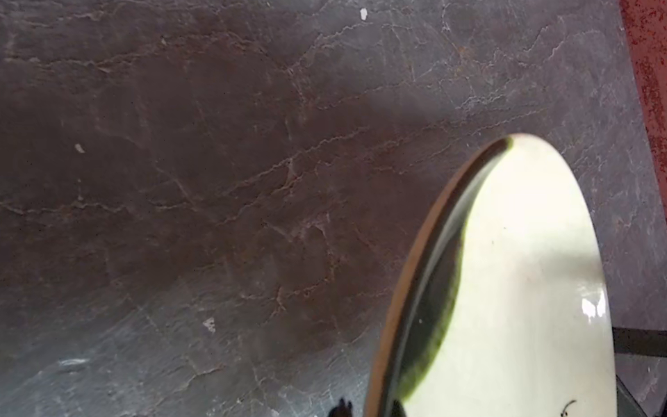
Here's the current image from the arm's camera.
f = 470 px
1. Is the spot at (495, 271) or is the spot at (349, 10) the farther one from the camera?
spot at (349, 10)
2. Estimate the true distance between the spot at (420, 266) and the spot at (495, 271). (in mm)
73
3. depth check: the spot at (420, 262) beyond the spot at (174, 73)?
No
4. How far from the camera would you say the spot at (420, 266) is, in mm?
89
